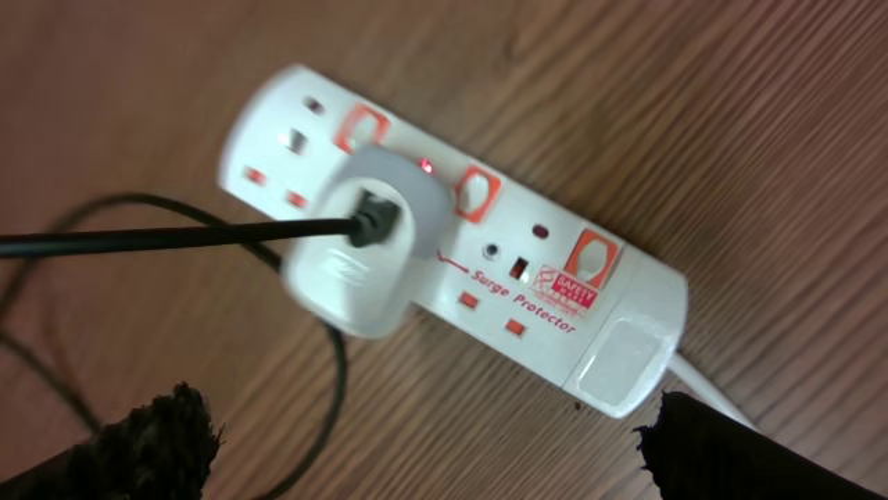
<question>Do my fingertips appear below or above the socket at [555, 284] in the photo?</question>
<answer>below</answer>
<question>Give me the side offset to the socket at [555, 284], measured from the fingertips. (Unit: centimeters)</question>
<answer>right: 4.6 cm</answer>
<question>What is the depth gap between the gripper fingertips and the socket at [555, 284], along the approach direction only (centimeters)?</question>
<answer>approx. 8.9 cm</answer>
